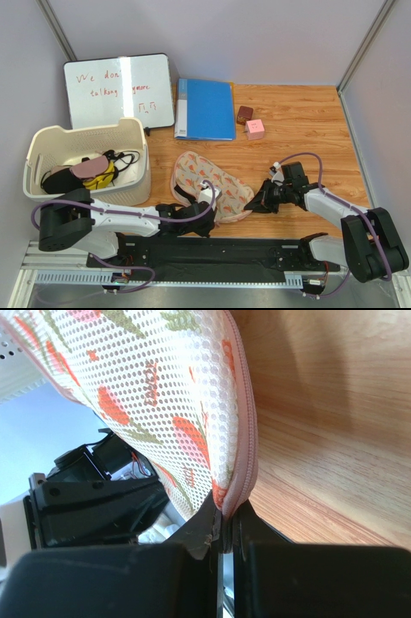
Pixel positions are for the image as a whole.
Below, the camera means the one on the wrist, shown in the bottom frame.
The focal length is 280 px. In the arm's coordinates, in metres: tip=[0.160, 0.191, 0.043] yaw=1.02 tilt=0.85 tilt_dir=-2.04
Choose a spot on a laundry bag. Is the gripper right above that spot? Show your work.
Laundry bag: pixel (173, 406)
Going straight down, the gripper lands at: (273, 461)
Offset right in the image ≈ -0.045 m
Offset up in the image ≈ 0.032 m
Image right, in the arm's axes = (cos(yaw), sin(yaw)) = (cos(1.02), sin(1.02)) = (0.523, 0.852)
Image up, in the arm's axes = (-sin(yaw), cos(yaw)) = (-0.852, 0.523)
Move = offset right × image right + offset up × image up = -0.045 × (0.523, 0.852) + 0.032 × (-0.852, 0.523) = (-0.051, -0.022) m
Goal = tip + move = (0.160, 0.191) + (-0.051, -0.022) = (0.109, 0.169) m
Length of the move = √((-0.051)² + (-0.022)²) = 0.056 m
Lined up (within 0.02 m)? 0.056 ≥ 0.02, so no
